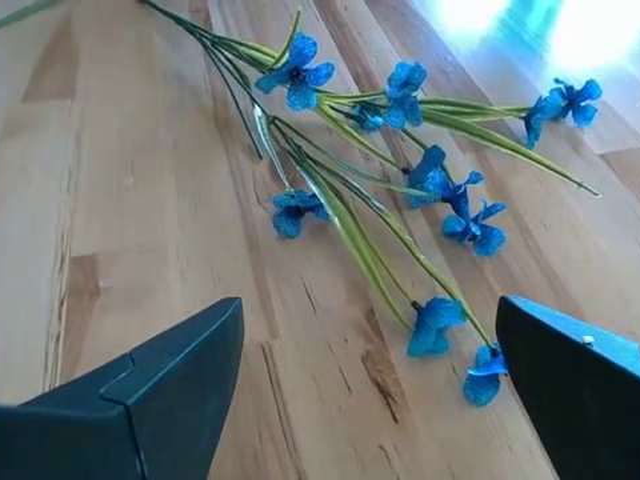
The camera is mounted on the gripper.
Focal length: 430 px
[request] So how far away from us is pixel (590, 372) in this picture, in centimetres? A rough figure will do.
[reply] 7 cm
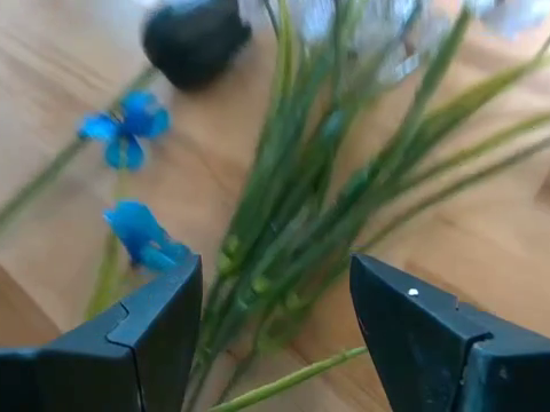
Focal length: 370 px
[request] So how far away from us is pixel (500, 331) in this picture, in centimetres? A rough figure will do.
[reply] 7 cm
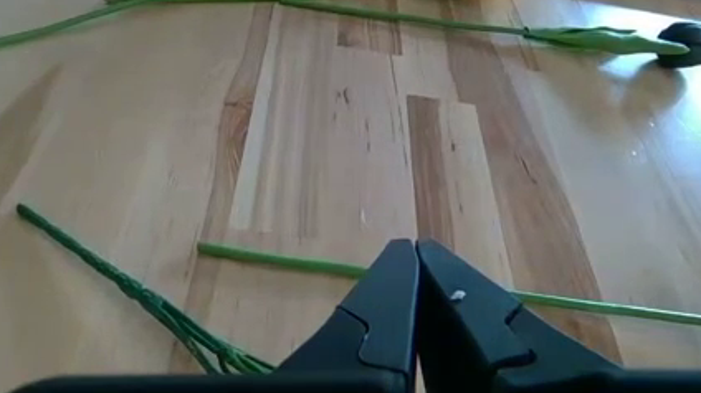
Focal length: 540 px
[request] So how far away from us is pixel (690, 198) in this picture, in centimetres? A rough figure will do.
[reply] 31 cm
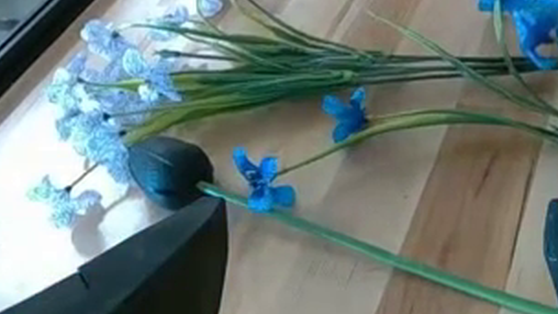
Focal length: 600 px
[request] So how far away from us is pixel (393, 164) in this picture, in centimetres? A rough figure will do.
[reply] 27 cm
